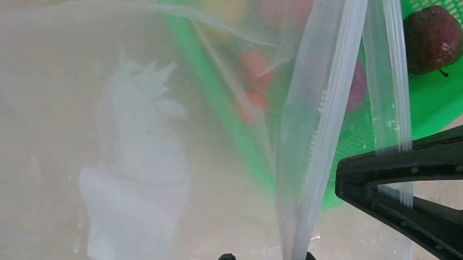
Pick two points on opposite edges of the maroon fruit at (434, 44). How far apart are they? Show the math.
Real size: about 7.6 cm
Edge pixels: (431, 6), (437, 69)
Size in the image = sqrt((437 - 431)^2 + (69 - 6)^2) = 63 px
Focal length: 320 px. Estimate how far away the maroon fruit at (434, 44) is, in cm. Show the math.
Depth = focal length * real size / size in the image = 320 * 7.6 / 63 = 38.6 cm
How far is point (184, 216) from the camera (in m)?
0.318
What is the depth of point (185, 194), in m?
0.321
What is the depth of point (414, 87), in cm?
42.0
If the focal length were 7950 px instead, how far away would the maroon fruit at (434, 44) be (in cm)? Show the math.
Depth = focal length * real size / size in the image = 7950 * 7.6 / 63 = 959.0 cm
